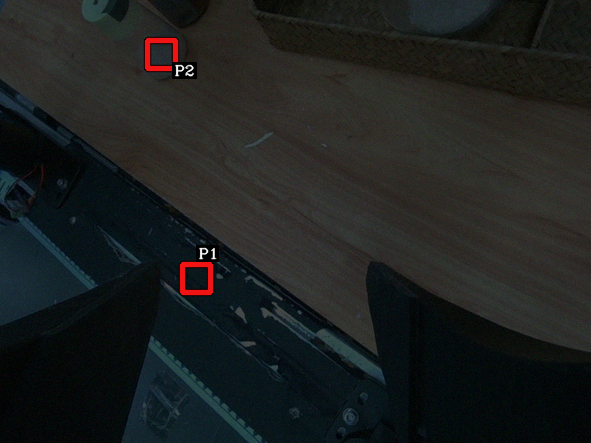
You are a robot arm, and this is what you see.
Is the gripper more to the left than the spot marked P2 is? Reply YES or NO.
NO

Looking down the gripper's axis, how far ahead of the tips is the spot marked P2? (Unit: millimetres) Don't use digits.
three hundred fifty-one millimetres

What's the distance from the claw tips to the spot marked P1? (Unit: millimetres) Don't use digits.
two hundred eighty-four millimetres

